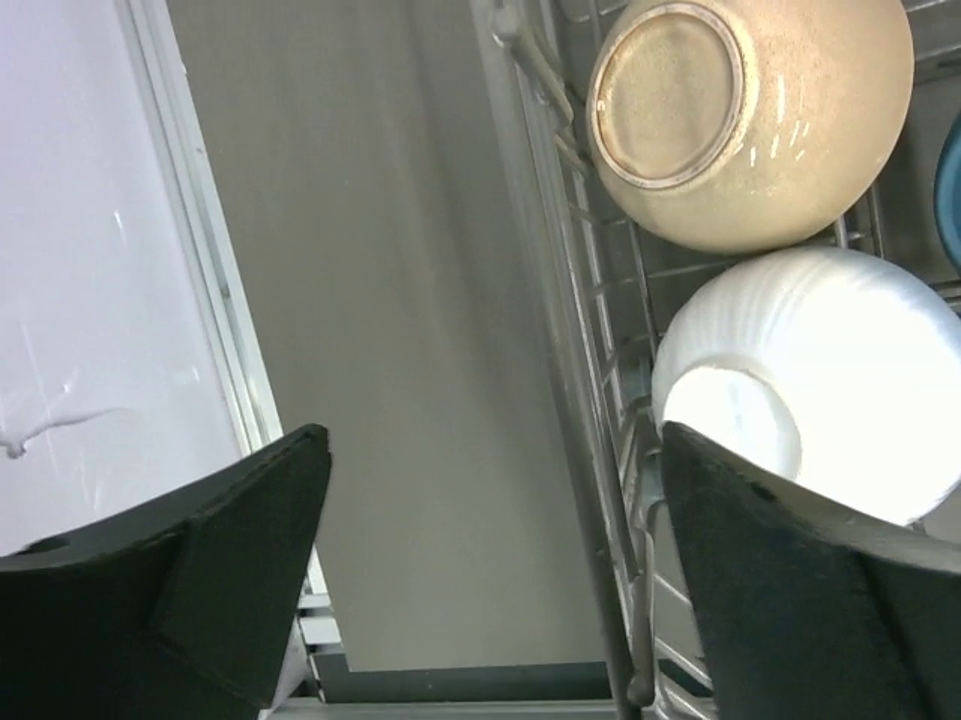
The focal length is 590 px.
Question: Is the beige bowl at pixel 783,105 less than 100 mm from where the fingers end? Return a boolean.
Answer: false

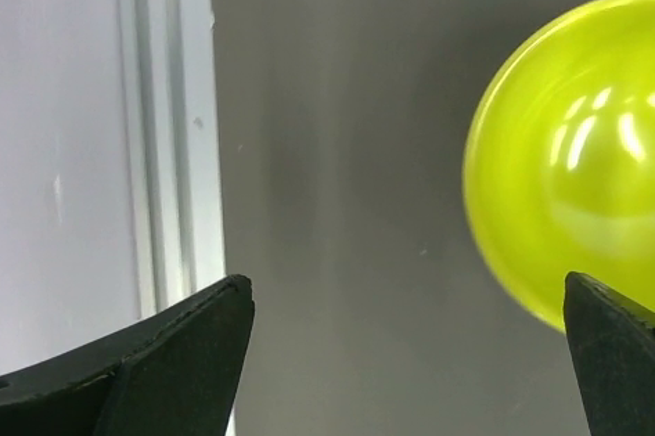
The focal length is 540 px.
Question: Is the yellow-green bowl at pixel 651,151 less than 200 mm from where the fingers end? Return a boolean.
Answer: true

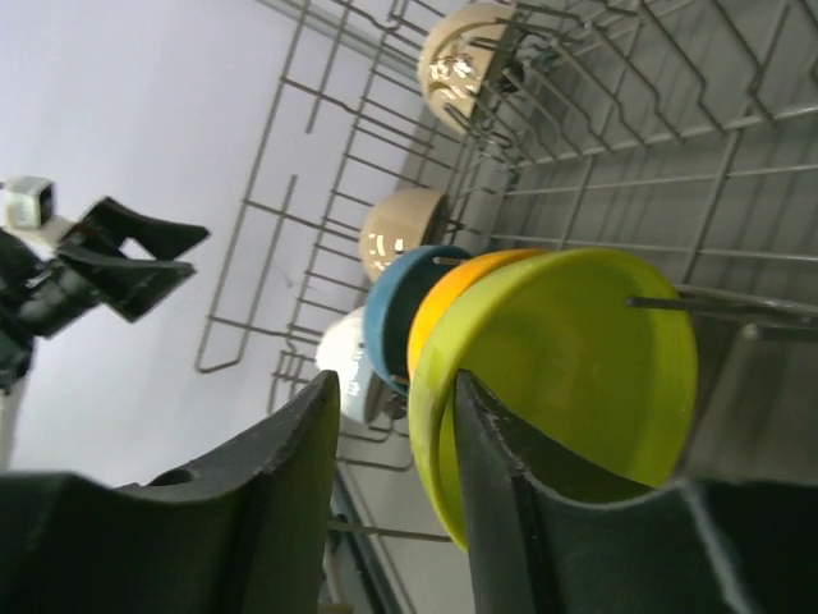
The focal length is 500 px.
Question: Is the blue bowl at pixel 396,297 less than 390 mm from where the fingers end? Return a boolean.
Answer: true

